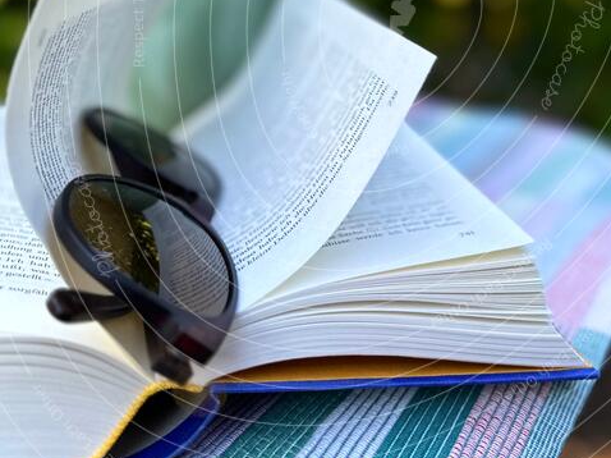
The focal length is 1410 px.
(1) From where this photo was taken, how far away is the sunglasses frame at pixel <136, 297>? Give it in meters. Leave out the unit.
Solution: 0.426
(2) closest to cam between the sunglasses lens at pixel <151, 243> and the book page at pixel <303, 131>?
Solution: sunglasses lens
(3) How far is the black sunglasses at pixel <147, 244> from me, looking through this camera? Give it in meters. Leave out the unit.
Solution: 0.459
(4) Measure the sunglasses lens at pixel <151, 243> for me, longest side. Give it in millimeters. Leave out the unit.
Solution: 61
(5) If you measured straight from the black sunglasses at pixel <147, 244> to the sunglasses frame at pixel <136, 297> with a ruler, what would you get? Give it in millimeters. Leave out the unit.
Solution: 35
